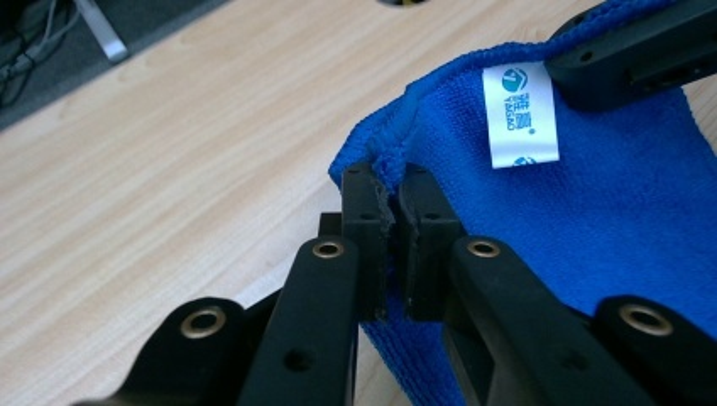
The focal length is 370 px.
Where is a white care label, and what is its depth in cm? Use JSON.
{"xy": [516, 82], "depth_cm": 10.9}
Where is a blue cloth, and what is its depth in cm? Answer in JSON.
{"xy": [604, 215], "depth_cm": 13.2}
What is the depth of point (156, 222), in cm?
18.2
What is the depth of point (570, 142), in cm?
12.0
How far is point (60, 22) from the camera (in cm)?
145.3
